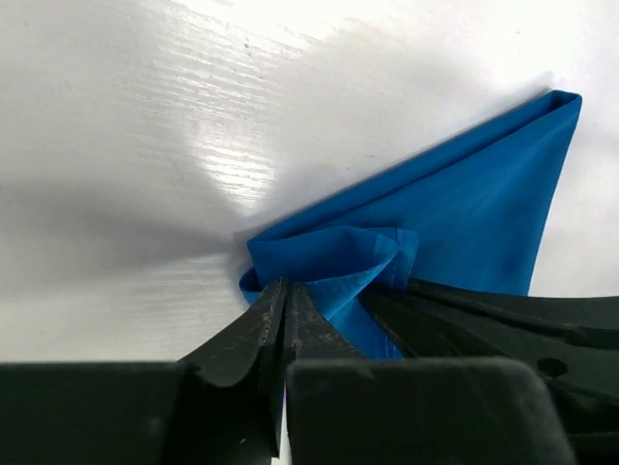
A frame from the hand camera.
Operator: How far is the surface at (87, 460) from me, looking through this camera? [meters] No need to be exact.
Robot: Depth: 0.03 m.
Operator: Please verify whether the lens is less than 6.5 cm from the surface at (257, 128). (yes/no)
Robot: No.
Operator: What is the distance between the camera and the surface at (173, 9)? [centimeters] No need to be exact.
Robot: Maybe 11 cm.
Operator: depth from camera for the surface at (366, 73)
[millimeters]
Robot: The depth is 149 mm.
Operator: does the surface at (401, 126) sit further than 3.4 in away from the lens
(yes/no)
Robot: Yes.
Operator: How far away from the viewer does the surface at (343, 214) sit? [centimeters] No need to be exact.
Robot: About 18 cm from the camera.
